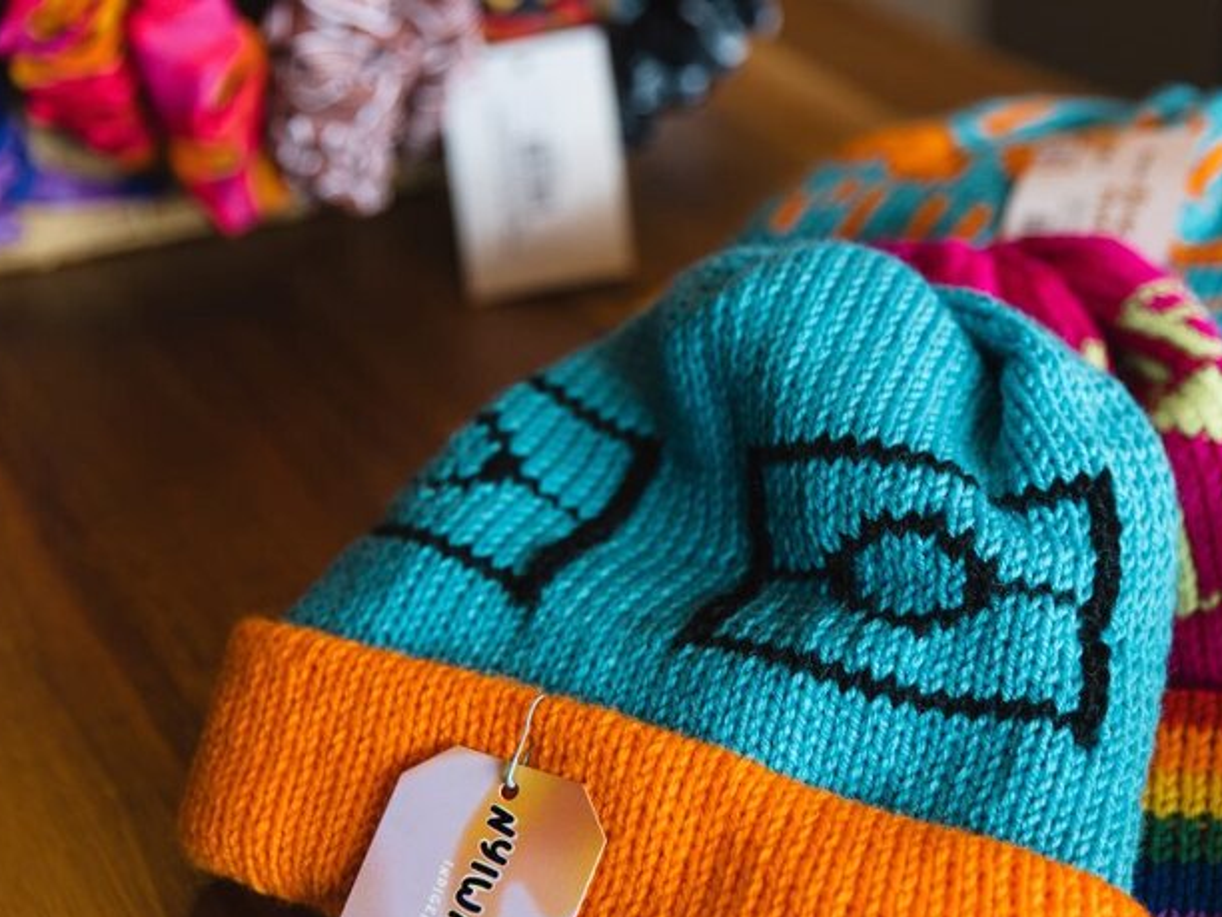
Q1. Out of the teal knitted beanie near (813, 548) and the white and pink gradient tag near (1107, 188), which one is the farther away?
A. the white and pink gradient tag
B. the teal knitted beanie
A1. A. the white and pink gradient tag

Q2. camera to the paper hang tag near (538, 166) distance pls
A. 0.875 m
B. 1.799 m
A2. A. 0.875 m

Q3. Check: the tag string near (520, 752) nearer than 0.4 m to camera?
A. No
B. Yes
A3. A. No

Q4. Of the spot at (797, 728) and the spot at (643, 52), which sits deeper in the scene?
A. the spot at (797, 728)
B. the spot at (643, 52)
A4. B. the spot at (643, 52)

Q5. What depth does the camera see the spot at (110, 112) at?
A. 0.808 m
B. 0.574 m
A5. A. 0.808 m

